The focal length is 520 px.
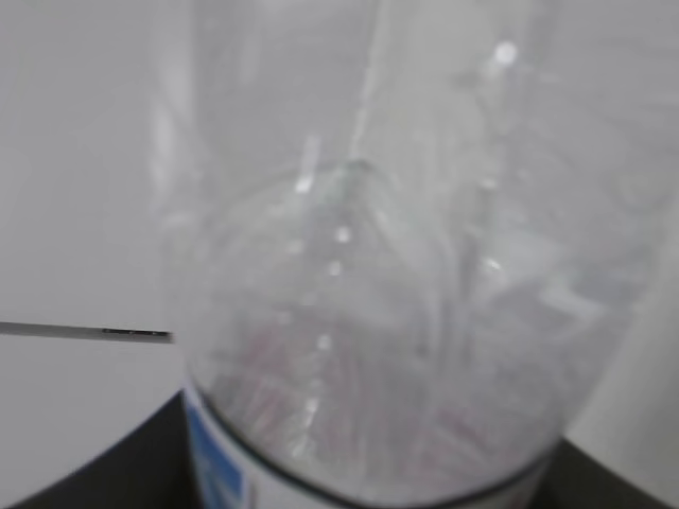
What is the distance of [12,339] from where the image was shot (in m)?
0.398

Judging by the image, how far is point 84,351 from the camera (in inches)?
15.73

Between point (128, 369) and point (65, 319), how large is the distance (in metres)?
0.061

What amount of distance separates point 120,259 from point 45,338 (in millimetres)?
83

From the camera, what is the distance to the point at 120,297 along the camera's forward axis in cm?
40.0

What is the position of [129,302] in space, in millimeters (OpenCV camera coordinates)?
(-163, 48, 401)

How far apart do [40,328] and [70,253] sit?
6.4cm

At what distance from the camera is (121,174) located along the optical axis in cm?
38.6

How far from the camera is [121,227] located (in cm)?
40.0

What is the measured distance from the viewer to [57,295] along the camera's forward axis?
1.298 feet

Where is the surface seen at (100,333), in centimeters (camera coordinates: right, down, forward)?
(-18.8, 7.3, 40.6)

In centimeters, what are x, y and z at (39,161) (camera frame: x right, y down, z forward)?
(-21.4, -5.5, 37.1)

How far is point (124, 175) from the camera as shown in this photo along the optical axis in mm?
386

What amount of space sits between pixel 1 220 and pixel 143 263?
0.103 m

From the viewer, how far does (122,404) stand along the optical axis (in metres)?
0.396

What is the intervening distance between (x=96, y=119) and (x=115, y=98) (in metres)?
0.021

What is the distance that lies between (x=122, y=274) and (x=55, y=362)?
0.266 ft

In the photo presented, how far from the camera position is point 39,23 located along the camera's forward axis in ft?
1.117
